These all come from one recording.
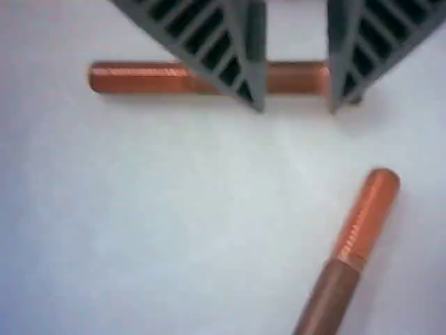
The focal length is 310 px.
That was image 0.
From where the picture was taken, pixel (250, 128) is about nineteen centimetres away.
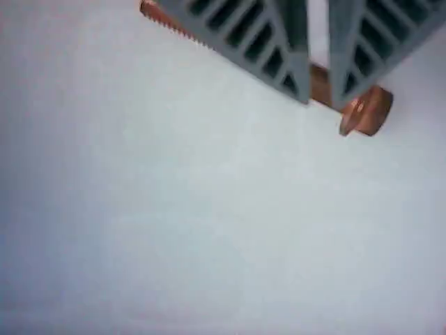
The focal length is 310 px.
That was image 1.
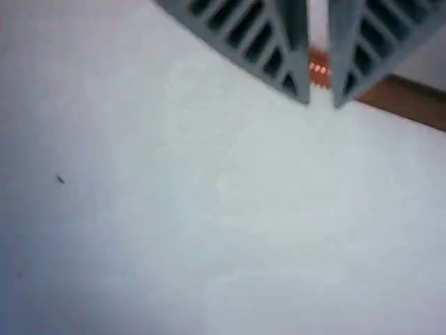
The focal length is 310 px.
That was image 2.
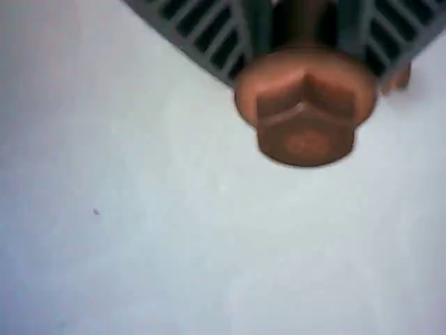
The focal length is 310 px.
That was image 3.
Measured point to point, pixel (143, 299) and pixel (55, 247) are ten centimetres apart.
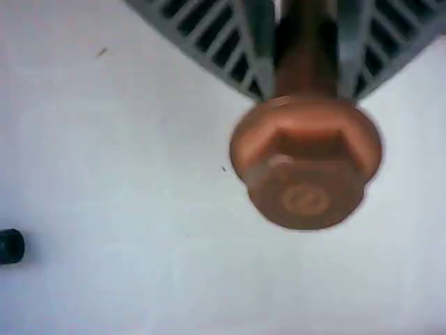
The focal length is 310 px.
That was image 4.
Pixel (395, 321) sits thirty centimetres from the camera.
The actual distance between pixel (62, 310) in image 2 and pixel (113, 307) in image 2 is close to three centimetres.
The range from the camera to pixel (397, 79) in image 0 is seventeen centimetres.
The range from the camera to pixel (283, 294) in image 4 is thirty centimetres.
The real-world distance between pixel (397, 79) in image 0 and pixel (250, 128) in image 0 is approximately eight centimetres.
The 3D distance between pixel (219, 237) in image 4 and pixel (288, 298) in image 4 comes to nine centimetres.
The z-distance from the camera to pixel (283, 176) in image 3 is twenty-six centimetres.
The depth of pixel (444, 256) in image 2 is seventeen centimetres.
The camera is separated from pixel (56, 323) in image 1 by eighteen centimetres.
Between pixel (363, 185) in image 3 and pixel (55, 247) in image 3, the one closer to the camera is pixel (363, 185) in image 3.
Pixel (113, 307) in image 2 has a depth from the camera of sixteen centimetres.
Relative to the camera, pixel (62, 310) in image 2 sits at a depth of sixteen centimetres.
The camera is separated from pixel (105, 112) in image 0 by twenty centimetres.
